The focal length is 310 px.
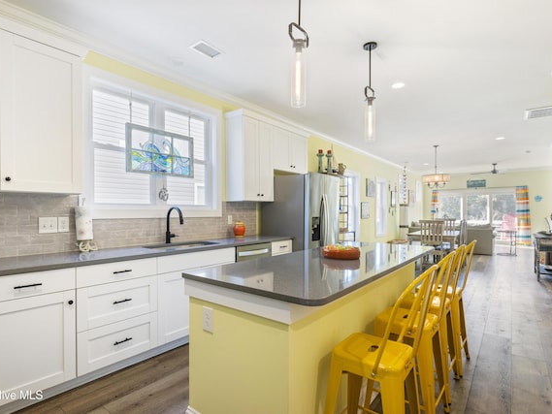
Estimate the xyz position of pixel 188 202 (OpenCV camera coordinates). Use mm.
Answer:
(-1003, -55, 3530)

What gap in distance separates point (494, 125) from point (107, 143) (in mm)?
5745

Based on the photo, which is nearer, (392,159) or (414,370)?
(414,370)

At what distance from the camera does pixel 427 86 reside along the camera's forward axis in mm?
3601

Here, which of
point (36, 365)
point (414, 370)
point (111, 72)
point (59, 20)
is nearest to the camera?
point (414, 370)

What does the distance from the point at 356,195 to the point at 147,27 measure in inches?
222

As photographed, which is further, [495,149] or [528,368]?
[495,149]

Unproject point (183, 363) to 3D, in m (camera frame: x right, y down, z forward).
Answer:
(-0.75, 1.26, 2.48)

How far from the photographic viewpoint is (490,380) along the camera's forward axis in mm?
2329

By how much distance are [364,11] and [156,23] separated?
61.2 inches

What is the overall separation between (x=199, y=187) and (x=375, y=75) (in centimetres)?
229

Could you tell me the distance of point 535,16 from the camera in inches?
92.7

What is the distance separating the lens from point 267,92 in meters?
3.75

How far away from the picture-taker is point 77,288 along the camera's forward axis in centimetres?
204

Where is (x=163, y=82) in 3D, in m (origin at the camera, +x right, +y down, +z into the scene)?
(-1.17, -1.29, 3.18)

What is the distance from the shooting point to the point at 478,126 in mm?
5316

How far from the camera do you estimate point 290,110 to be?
4.41 metres

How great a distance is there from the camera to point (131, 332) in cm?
237

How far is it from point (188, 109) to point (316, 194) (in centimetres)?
195

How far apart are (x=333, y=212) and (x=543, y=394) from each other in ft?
9.45

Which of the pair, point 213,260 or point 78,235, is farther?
point 213,260

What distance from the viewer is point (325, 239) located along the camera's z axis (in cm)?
433

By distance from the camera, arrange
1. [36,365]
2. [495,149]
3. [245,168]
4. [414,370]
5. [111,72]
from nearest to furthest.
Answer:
1. [414,370]
2. [36,365]
3. [111,72]
4. [245,168]
5. [495,149]
